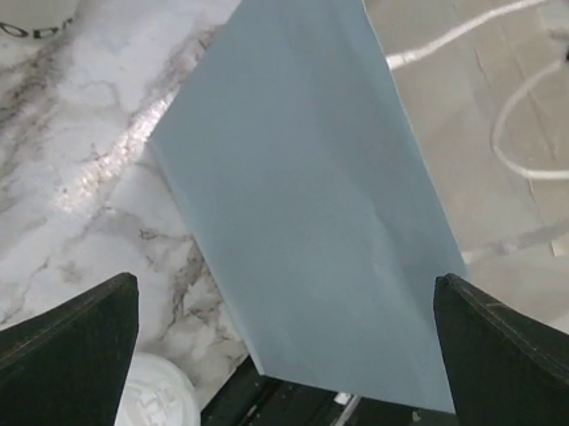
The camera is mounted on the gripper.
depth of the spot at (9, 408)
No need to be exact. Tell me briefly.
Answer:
The spot at (9, 408) is at a depth of 3 in.
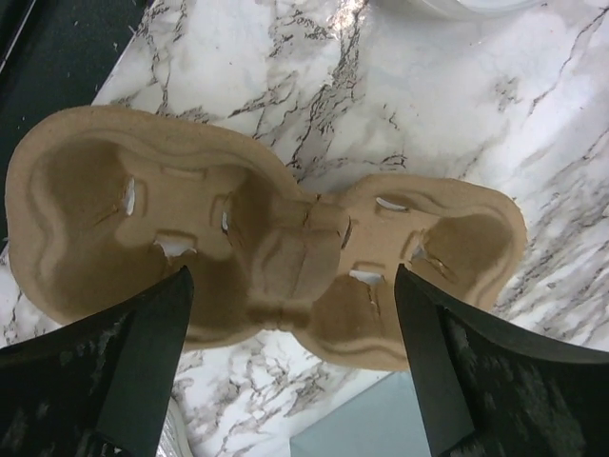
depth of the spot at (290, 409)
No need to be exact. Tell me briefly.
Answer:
The spot at (290, 409) is at a depth of 11 in.
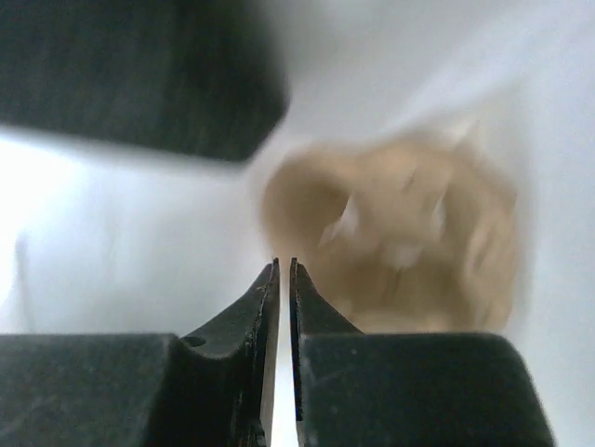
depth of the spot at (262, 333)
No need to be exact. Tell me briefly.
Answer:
The spot at (262, 333) is at a depth of 3 in.
